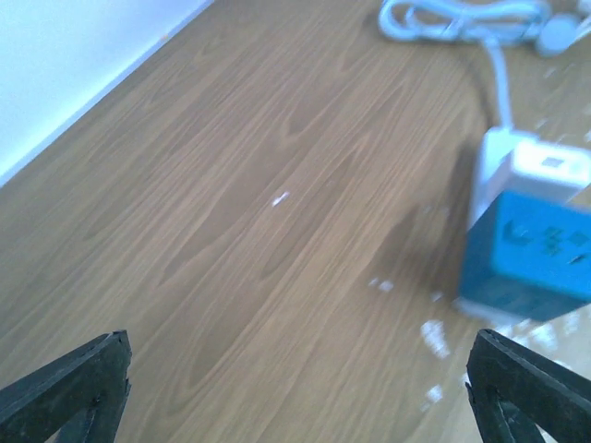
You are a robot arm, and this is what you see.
> Give three numbers, x, y, z, in meters: the position of the white plug relative to the camera, with axes x right, y up, z forward.
(0.154, 0.040, 0.249)
